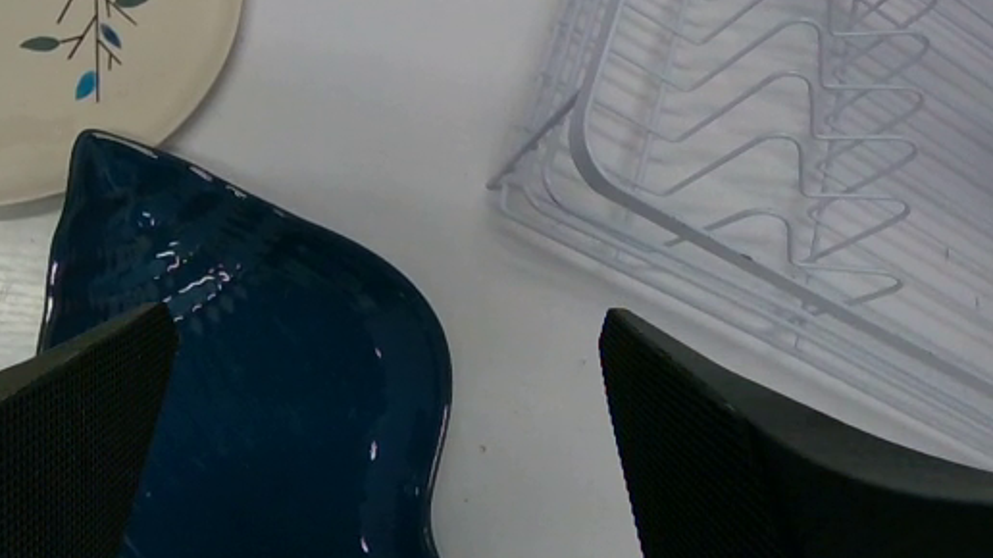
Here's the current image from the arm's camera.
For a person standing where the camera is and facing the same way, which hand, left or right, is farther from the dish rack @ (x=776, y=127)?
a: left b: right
a
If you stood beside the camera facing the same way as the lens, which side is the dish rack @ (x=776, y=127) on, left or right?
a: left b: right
b
